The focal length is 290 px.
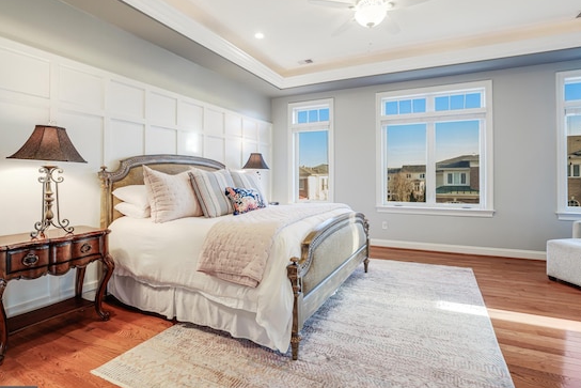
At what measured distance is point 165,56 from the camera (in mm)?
3680

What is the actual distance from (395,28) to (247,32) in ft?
6.16

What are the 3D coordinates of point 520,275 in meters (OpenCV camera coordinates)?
(2.82, 0.99, 3.49)

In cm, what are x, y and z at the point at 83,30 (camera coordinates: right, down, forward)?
(-197, -157, 287)

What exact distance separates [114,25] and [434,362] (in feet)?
13.6

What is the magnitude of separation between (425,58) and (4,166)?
15.8ft

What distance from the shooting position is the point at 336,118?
5.32 m

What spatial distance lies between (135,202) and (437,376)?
2862 millimetres

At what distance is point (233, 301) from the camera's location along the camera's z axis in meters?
2.13

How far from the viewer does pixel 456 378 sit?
1747mm

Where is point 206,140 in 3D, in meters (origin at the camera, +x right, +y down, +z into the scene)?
(-1.20, -0.78, 4.31)

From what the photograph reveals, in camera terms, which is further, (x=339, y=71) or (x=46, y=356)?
(x=339, y=71)

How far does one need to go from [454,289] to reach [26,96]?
435cm

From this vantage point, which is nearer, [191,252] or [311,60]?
[191,252]

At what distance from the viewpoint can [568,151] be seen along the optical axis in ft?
13.0

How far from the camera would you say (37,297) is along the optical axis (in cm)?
263

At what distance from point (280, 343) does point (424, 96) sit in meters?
4.43

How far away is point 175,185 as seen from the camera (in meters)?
2.94

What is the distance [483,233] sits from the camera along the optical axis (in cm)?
440

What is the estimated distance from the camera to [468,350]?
202cm

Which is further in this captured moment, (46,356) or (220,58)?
(220,58)

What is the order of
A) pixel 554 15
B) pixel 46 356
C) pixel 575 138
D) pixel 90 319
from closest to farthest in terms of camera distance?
pixel 46 356, pixel 90 319, pixel 554 15, pixel 575 138

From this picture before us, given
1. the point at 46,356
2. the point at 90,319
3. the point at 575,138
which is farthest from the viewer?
the point at 575,138
